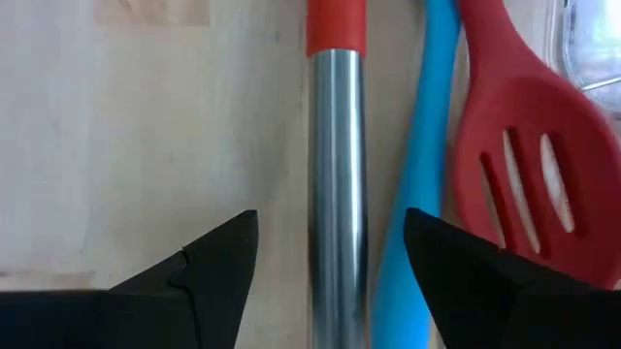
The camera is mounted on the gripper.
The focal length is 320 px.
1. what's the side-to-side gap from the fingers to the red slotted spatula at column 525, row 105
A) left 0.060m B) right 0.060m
B
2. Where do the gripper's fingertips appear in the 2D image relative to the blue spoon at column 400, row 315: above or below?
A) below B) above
B
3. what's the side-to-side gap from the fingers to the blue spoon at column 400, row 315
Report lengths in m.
Right 0.020m.
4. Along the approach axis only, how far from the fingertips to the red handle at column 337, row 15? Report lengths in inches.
0.5in.
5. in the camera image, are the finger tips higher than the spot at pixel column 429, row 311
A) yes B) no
A
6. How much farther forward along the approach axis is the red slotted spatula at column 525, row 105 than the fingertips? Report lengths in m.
0.008m.
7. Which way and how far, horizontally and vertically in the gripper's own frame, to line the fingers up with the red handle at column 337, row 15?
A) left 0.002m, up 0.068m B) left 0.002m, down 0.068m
A
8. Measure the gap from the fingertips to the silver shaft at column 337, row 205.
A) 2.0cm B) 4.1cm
A
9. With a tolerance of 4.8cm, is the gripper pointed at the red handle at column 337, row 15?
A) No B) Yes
A
